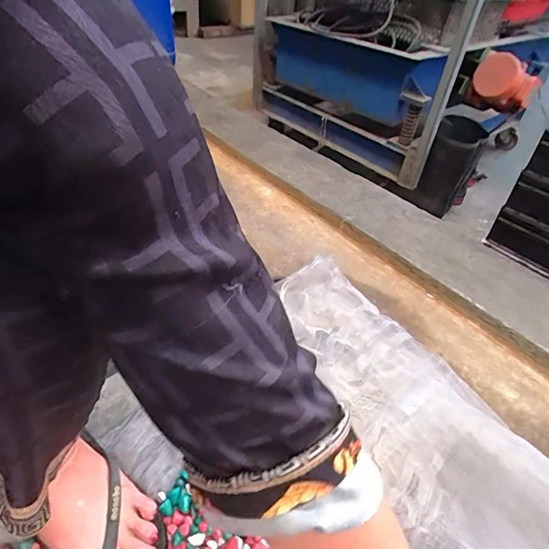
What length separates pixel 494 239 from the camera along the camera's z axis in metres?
1.092

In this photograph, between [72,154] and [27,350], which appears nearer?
[72,154]

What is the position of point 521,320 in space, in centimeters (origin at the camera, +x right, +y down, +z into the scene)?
(49.6, 9.2, 78.9)

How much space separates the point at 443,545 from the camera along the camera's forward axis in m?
0.395

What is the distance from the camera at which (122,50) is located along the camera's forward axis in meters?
0.126

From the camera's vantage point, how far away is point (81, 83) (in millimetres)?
116

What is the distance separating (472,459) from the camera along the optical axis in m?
0.461

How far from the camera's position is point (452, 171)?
4.031 ft

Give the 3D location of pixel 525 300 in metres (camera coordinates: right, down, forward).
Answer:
(0.531, 0.055, 0.830)

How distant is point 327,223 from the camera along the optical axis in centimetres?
105.6

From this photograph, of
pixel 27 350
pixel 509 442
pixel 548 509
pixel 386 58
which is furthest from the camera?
pixel 386 58

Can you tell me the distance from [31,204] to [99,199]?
0.020 meters

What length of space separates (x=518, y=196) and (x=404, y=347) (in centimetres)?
64.8

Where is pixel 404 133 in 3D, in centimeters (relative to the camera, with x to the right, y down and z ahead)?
(41.4, -44.9, 125.3)

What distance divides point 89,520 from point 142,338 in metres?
0.328

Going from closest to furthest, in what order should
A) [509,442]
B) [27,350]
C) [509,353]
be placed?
[27,350]
[509,442]
[509,353]

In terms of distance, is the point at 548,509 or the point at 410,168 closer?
the point at 548,509

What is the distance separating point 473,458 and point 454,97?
1389mm

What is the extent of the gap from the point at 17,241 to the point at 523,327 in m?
0.870

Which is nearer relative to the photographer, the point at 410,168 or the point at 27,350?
the point at 27,350

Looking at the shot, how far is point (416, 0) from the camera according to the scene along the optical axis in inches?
42.68

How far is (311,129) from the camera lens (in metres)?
1.508

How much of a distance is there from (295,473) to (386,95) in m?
1.232
